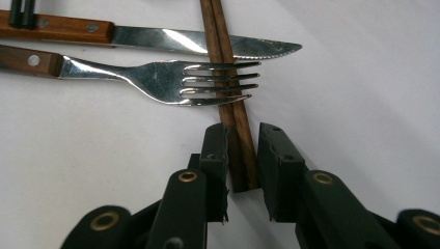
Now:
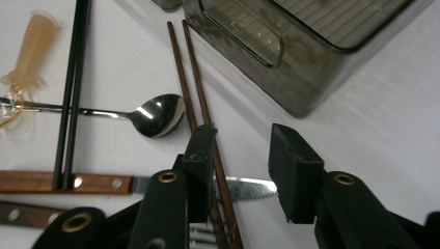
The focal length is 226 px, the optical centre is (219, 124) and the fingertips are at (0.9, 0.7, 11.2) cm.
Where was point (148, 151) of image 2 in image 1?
[134, 5]
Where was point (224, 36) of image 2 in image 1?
out of view
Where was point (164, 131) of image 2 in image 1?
out of view
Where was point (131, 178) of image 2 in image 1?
[109, 24]
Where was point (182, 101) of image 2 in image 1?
out of view
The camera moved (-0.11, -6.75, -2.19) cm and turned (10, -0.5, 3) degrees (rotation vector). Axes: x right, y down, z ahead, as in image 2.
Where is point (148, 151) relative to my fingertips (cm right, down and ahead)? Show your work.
Match in image 1: (134, 5)
Lens distortion: small
Corrected for the turn = (134, 5) rotated by (-10, 0.5, -3) degrees = (137, 56)
Disparity in y = 56 - 151 = -95 px
Pixels from centre = 56 - 124 = -68 px
Depth = (focal length * move down - pixels from centre * move ahead) / disparity = (226 * (-6.75) - (-68) * (-2.19)) / (-95) = (-1525.5 - 148.92) / (-95) = -1674.42 / (-95) = 17.6 cm
Right of the camera = (x - centre x) * depth / focal length = (148 - 219) * 17.6 / 226 = -5.5 cm
Down from the camera = (y - centre y) * depth / focal length = (151 - 124) * 17.6 / 226 = 2.1 cm
From the fingertips = (right, down, depth) - fingertips = (-5.5, 2.1, 17.6) - (0.9, 0.7, 11.2) = (-6.4, 1.4, 6.4) cm
Would closing now pinch that exact spot? no
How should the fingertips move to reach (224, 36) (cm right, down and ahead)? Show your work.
Match in image 1: out of view, so can't triangulate
Depth ~ 18.2 cm
Right of the camera = (x - centre x) * depth / focal length = (224 - 219) * 18.2 / 226 = 0.4 cm
Down from the camera = (y - centre y) * depth / focal length = (36 - 124) * 18.2 / 226 = -7.1 cm
From the fingertips = (right, down, depth) - fingertips = (0.4, -7.1, 18.2) - (0.9, 0.7, 11.2) = (-0.5, -7.8, 7.0) cm
Would closing now pinch that exact spot? no
